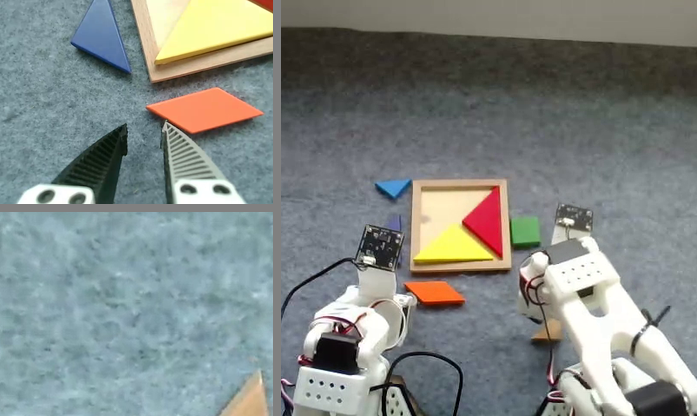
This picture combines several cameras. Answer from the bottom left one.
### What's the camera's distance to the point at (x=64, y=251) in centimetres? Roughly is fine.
11 centimetres.

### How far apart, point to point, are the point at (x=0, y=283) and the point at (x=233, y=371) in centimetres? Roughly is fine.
I get 6 centimetres.

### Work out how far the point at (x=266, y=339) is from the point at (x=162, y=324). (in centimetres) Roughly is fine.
I'd say 3 centimetres.

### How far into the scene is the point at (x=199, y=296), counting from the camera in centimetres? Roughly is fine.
11 centimetres.

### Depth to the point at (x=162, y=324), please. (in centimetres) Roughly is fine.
Its depth is about 12 centimetres.

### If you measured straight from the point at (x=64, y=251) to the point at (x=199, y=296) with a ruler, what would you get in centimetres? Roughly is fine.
Around 3 centimetres, point to point.

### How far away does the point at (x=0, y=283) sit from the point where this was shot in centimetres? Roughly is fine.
12 centimetres, roughly.

